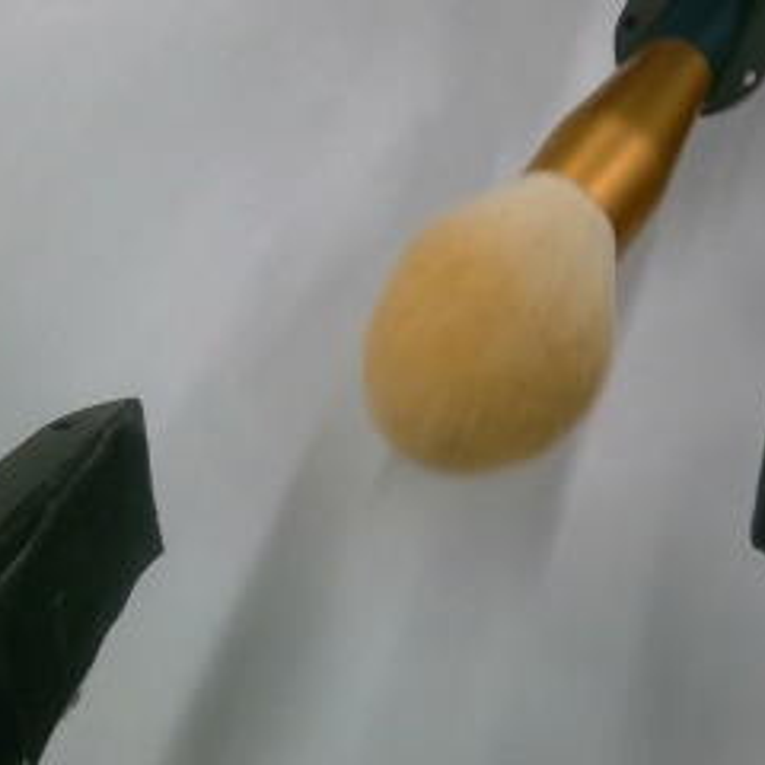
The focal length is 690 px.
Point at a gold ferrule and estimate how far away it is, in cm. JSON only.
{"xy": [613, 148], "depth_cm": 13.0}
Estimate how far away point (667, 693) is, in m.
0.156
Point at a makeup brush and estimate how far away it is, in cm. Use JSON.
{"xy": [486, 355], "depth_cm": 11.9}
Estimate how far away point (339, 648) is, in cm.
15.1
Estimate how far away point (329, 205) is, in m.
0.195
